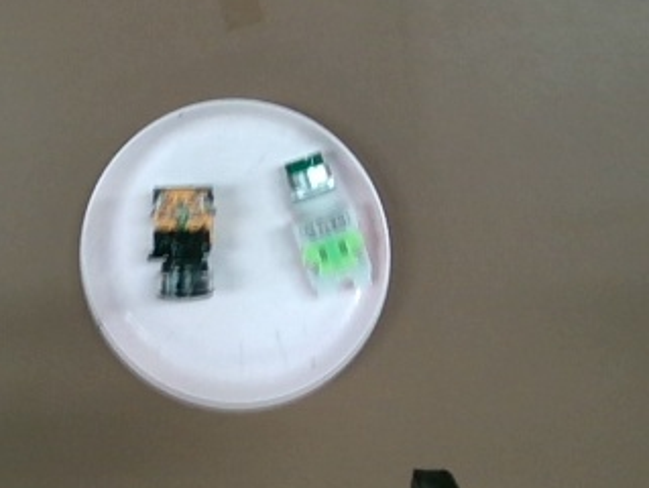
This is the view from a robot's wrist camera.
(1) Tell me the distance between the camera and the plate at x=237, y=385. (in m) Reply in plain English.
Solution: The plate at x=237, y=385 sits about 0.493 meters away.
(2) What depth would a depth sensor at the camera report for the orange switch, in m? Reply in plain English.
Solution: It's roughly 0.458 meters from the lens.
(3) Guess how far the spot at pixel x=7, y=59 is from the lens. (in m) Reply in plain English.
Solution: Depth: 0.466 meters.
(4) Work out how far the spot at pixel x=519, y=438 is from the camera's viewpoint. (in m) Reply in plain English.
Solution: 0.504 meters or so.
